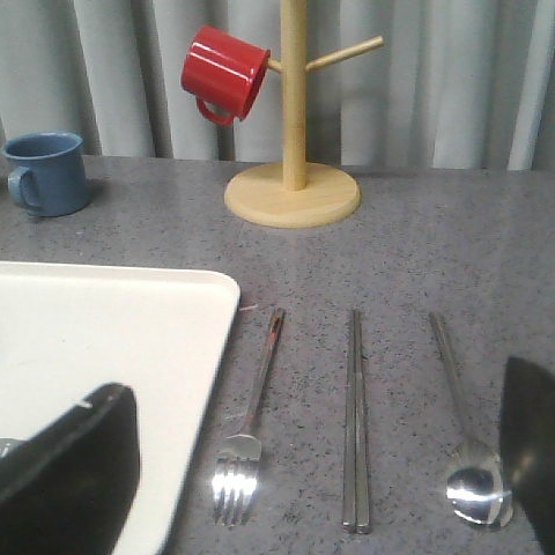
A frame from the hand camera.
As shown by the wrist cam, the gripper reaches the spoon near (476,486) in aim by moving down.
Lining up the fingers on the fork near (248,423) means moving them 4 cm left and 15 cm down.
Counting only the direction the gripper points, the spoon near (476,486) is ahead of the jaw tips by 16 cm.
Only counting the approach direction, the fork near (248,423) is forward of the fingertip plane by 20 cm.
Compared with the fingertips, the spoon near (476,486) sits off to the side by 9 cm right.
